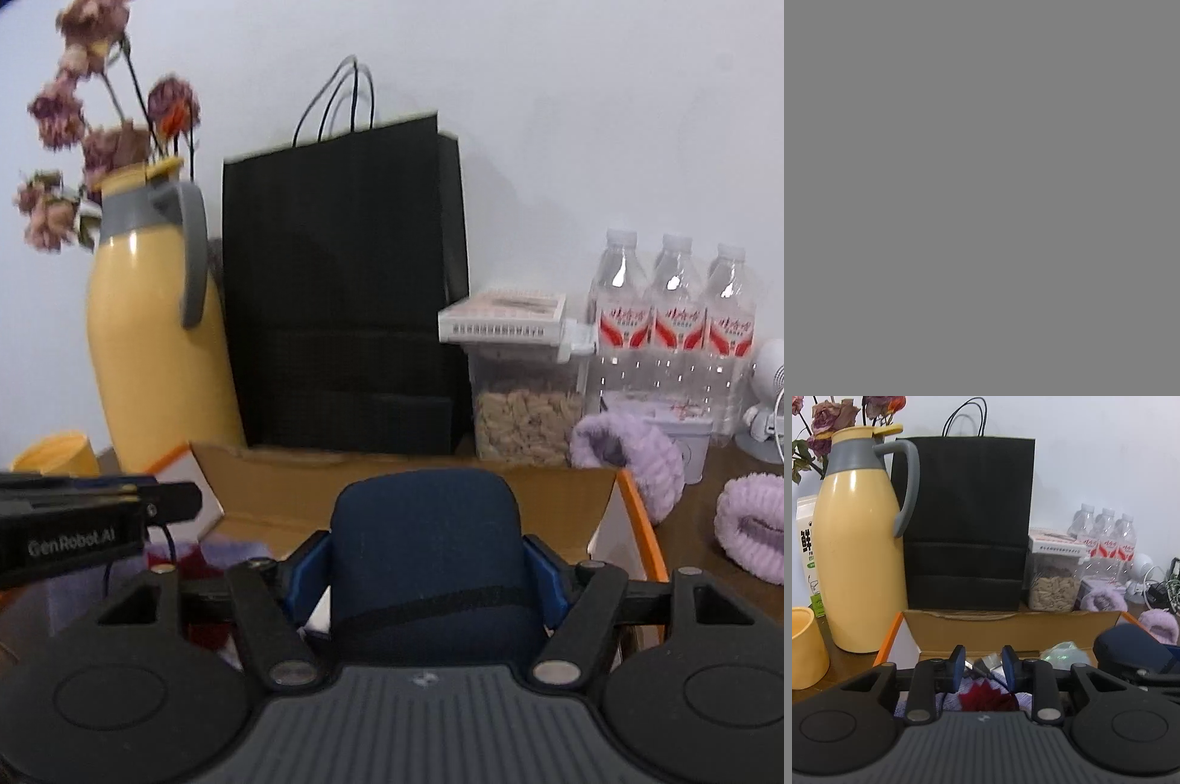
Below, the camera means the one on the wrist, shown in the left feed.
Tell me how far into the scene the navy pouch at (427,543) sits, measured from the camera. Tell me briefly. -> In this image, the depth of the navy pouch at (427,543) is roughly 0.116 metres.
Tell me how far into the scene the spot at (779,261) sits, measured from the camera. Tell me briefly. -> In this image, the depth of the spot at (779,261) is roughly 0.356 metres.
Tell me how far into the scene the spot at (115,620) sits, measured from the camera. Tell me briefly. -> In this image, the depth of the spot at (115,620) is roughly 0.065 metres.
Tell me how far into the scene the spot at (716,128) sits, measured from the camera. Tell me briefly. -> In this image, the depth of the spot at (716,128) is roughly 0.336 metres.
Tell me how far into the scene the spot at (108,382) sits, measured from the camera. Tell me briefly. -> In this image, the depth of the spot at (108,382) is roughly 0.356 metres.
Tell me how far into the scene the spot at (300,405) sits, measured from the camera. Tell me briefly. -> In this image, the depth of the spot at (300,405) is roughly 0.482 metres.
